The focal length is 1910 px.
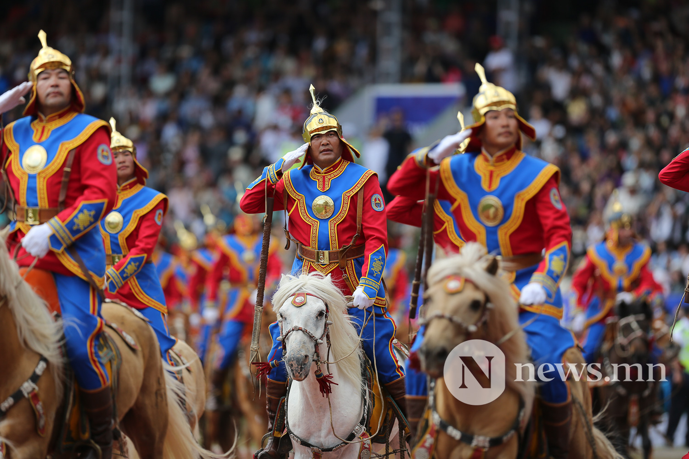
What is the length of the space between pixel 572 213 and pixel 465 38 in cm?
1169

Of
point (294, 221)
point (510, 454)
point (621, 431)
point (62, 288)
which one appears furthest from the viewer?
point (621, 431)

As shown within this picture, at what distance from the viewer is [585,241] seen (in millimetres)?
30656

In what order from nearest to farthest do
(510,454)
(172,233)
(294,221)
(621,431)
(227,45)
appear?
(510,454) → (294,221) → (621,431) → (172,233) → (227,45)

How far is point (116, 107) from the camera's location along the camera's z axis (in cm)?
4541

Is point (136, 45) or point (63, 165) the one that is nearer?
point (63, 165)

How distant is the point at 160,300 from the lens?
15.5m

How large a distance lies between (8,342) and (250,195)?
11.2 ft

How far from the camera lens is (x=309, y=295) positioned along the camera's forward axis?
11937 mm

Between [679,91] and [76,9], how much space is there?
75.4 feet

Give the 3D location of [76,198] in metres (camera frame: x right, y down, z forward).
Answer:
(-1.69, -0.19, 12.02)

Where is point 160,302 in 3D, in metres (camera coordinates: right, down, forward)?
(-1.50, 0.59, 15.52)

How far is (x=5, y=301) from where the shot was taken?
10.8 meters

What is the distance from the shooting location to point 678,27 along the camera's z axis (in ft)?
123

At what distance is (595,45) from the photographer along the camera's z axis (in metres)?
39.6

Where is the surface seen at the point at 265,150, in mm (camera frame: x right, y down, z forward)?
(-1746, -1746, 42219)

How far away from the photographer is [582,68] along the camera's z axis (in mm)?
38031

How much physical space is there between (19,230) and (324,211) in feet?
8.23

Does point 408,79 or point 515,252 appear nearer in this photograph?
point 515,252

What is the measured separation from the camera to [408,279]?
102ft

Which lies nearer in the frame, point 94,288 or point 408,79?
point 94,288

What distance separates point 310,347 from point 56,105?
2340 mm

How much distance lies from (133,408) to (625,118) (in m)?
22.8
